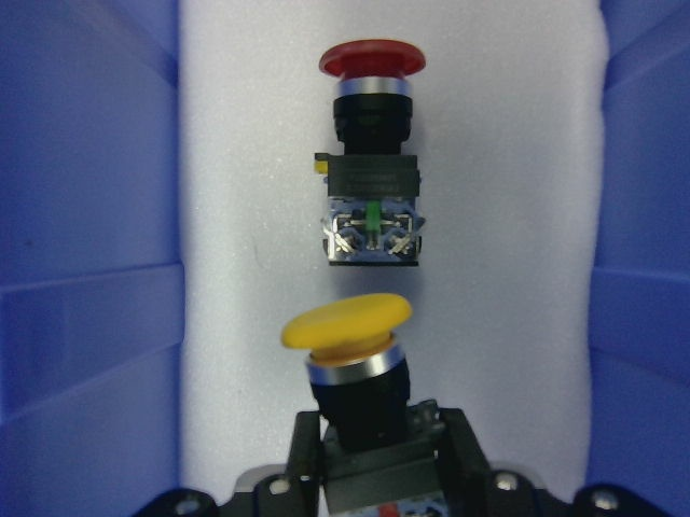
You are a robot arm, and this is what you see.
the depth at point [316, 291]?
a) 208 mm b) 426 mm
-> a
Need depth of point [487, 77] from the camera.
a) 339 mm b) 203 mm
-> b
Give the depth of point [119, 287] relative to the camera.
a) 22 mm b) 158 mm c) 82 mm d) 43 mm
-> b
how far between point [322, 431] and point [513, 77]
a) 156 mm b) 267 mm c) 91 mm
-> a
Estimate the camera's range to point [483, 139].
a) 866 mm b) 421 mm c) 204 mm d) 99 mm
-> c
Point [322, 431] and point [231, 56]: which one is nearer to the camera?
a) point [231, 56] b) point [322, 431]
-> b
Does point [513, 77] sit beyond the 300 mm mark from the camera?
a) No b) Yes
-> a
